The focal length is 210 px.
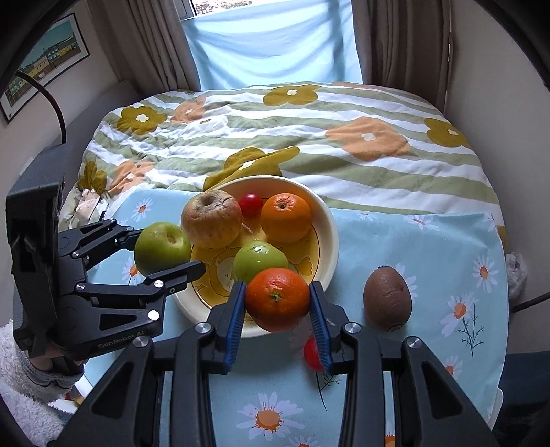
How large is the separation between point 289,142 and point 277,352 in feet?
2.073

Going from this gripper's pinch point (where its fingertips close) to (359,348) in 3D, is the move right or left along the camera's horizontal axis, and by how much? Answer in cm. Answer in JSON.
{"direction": "right", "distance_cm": 2.9}

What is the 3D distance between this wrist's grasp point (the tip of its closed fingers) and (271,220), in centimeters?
10.6

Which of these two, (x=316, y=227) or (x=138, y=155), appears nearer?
(x=316, y=227)

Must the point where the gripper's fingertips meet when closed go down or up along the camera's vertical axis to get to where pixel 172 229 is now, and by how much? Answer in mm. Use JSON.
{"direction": "up", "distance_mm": 41}

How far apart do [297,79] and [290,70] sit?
0.269 feet

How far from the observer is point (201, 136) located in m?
0.793

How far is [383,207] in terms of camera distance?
46.7cm

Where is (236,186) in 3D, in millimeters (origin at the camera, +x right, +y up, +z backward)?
(-54, 65, -278)

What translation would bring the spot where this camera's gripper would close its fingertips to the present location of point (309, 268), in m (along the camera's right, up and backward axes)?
(0.035, 0.001, -0.097)

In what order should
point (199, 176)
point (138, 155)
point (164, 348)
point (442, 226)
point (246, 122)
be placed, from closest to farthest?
point (164, 348)
point (442, 226)
point (199, 176)
point (246, 122)
point (138, 155)

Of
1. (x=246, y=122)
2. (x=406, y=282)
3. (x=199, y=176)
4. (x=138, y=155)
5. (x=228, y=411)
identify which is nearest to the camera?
(x=228, y=411)

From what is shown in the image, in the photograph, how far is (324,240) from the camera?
22.7cm

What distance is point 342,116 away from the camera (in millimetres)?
689

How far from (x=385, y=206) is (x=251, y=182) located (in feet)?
1.177

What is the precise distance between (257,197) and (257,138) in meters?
0.534

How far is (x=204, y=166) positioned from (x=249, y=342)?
636mm

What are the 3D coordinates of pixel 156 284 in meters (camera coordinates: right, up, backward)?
(-0.083, -0.035, -0.128)

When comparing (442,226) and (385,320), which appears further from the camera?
(442,226)

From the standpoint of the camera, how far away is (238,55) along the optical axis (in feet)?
3.330

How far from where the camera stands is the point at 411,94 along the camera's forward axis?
2.587ft

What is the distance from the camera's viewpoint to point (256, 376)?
181 millimetres

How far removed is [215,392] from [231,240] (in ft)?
0.576

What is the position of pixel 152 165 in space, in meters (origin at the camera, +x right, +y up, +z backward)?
(-0.551, 0.312, -0.791)

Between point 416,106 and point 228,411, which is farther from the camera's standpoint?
point 416,106

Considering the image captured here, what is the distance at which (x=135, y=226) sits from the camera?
0.328 m

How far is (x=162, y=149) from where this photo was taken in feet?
2.762
